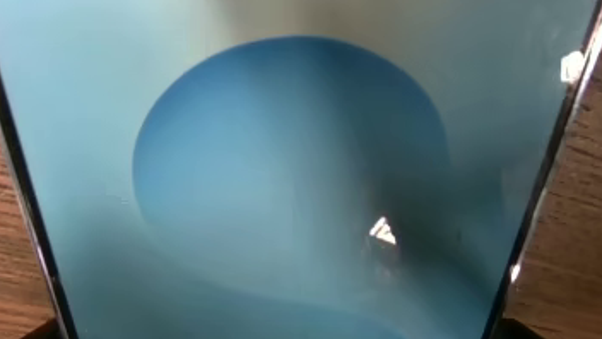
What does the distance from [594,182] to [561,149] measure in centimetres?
1.0

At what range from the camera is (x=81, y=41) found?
0.066 m

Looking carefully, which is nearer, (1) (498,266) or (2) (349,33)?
(2) (349,33)

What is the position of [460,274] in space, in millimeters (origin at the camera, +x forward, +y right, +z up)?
(93, 26, -17)

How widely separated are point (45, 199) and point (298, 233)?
37 millimetres

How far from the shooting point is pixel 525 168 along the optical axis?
8.4 cm

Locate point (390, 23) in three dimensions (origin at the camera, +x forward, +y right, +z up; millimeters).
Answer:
(68, 11, 18)

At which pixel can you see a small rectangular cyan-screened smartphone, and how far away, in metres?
[293,184], 0.079 metres

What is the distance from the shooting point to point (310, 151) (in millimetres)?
76

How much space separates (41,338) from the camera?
82mm

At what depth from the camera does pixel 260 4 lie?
0.215ft

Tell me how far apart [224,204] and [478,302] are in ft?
0.160

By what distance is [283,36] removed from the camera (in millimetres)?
68

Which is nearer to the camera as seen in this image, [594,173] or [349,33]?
[349,33]

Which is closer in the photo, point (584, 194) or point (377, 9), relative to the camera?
point (377, 9)

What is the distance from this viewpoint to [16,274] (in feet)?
0.291

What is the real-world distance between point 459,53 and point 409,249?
32mm

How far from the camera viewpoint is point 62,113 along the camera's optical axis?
71 millimetres
